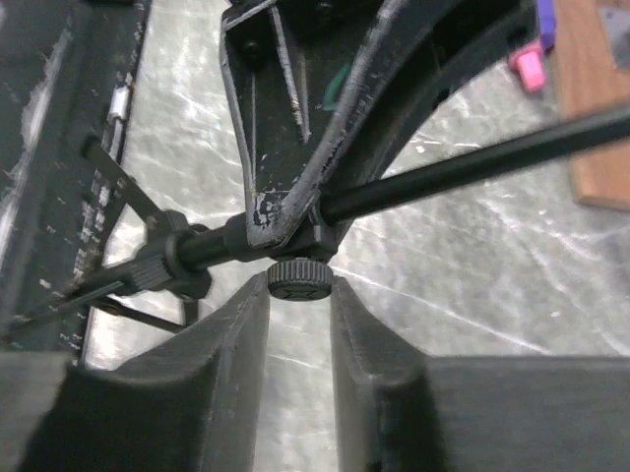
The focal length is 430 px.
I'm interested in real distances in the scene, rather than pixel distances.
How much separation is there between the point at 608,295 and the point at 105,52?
1.600 ft

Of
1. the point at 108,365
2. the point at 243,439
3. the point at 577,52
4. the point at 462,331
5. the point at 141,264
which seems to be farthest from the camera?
the point at 577,52

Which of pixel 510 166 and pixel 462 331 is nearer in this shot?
pixel 510 166

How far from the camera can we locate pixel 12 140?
331mm

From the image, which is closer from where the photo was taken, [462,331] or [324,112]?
[324,112]

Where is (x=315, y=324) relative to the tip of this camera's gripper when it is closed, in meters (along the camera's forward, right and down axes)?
(0.160, 0.006, 0.046)

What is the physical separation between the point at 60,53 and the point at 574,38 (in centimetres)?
52.5

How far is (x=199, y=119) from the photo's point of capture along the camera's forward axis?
36.9 centimetres

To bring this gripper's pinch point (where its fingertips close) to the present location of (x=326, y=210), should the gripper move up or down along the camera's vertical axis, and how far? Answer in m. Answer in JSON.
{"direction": "up", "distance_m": 0.026}

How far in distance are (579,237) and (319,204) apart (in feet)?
1.089

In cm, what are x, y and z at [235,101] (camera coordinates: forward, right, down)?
(14.8, -2.8, -4.7)

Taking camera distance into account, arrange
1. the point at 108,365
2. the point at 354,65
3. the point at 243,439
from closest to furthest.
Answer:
the point at 243,439
the point at 354,65
the point at 108,365

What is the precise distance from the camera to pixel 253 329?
108mm

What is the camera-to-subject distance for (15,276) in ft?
0.950

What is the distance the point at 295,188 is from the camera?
133mm

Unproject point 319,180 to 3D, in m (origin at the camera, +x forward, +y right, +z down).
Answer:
(0.133, 0.001, -0.017)

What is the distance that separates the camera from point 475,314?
331 millimetres

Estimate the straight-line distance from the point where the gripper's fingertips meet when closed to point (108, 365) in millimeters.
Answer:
194

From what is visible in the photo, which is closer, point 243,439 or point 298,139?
point 243,439

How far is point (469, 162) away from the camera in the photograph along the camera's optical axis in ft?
0.382

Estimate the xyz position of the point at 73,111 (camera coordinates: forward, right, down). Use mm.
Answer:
(352, -201, -104)

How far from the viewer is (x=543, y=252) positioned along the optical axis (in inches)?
14.33

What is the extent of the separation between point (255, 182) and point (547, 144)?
0.086 meters

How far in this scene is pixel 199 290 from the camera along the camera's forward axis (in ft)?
0.599

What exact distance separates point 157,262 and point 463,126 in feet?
1.108

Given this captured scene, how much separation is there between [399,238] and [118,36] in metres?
0.316

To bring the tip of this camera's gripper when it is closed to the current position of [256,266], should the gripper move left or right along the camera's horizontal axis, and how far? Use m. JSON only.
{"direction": "left", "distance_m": 0.038}
